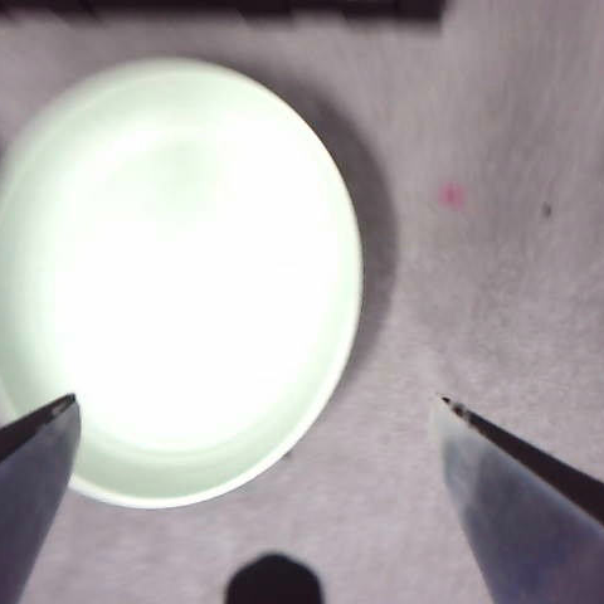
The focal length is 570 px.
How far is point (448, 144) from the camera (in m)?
0.240
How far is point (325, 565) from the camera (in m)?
0.248
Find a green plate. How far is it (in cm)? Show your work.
Position in the image: (162, 278)
Endpoints: (135, 506), (194, 60)
Span in pixels = sqrt((194 - 135)^2 + (506 - 60)^2) = 450 px
True span ≈ 21.0 cm
Distance = focal length * true span / span in pixels = 570 * 21.0 / 450 = 26.6 cm
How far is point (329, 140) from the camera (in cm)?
25.9
